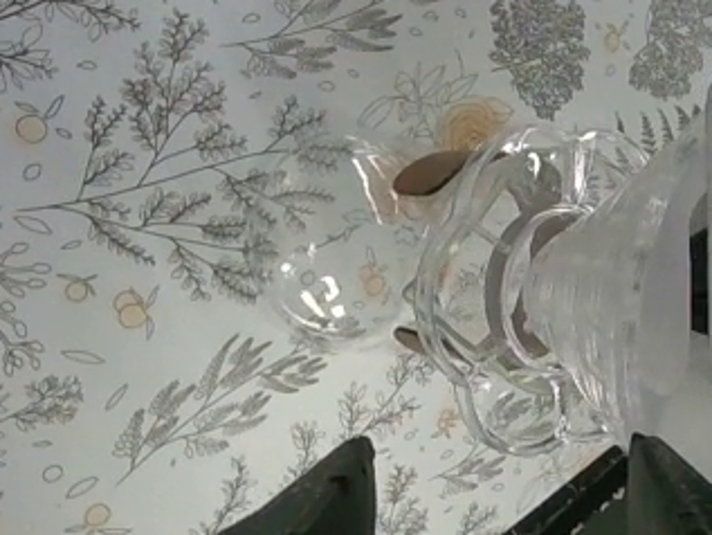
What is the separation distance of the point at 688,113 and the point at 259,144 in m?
0.24

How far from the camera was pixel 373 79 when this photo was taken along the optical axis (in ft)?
1.20

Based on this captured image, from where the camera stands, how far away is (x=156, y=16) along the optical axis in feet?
1.07

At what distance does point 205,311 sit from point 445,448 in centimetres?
13.0

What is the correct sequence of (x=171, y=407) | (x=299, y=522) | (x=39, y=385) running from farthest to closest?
(x=171, y=407)
(x=39, y=385)
(x=299, y=522)

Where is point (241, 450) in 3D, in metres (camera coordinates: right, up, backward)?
(-0.044, -0.072, -0.353)

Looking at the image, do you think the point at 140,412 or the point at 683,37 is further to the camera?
the point at 683,37

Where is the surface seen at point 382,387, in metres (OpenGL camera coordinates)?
(0.012, -0.052, -0.382)

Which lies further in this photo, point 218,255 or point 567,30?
point 567,30

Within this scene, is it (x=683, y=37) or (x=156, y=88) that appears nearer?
(x=156, y=88)

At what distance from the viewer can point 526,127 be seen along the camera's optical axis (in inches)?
15.95

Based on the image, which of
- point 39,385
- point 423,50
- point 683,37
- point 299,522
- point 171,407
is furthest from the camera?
point 683,37

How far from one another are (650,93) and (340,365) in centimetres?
21.5

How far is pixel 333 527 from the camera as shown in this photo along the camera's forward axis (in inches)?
4.40

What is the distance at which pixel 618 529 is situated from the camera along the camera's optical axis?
45.6cm

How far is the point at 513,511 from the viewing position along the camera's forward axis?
42.3 cm

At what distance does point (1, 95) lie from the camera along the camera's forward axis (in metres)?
0.30

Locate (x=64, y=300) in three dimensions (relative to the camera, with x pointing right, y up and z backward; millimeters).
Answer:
(-97, -12, -319)

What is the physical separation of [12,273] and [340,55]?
0.14 meters

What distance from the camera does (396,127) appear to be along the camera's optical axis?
0.37 m

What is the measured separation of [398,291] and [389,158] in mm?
56

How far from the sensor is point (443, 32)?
0.38 m

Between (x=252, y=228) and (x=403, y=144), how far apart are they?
74 millimetres
